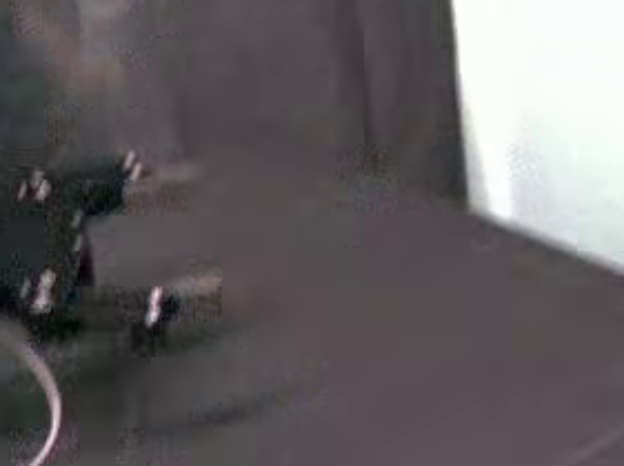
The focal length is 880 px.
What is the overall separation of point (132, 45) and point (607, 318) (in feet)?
1.815

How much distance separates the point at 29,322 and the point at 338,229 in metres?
0.324

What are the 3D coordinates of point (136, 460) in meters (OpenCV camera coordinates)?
(-0.084, 0.111, 0.434)

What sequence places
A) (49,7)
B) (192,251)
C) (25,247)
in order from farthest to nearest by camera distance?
(49,7), (192,251), (25,247)

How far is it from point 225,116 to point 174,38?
0.086 metres

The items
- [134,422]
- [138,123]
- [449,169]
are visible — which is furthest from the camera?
[449,169]

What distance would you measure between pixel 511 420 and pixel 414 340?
10.0cm

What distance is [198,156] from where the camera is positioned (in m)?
0.884

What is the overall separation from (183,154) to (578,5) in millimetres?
427

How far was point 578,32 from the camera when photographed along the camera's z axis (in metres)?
0.903

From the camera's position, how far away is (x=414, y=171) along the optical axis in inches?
39.45

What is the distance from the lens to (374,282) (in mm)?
578

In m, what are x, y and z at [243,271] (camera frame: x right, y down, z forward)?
(-0.045, 0.028, 0.621)

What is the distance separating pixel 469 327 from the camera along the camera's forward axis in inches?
19.91

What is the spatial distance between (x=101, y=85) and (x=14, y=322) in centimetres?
51.2

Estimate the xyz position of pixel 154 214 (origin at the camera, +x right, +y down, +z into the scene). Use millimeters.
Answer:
(-125, -14, 751)

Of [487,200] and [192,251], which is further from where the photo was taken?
[487,200]

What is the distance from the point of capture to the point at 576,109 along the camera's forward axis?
3.087 feet

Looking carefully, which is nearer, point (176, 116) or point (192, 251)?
point (192, 251)

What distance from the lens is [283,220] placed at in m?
0.700

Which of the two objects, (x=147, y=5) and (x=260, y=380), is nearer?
(x=260, y=380)

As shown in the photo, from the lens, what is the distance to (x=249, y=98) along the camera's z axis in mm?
912

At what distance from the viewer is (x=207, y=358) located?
1.698ft
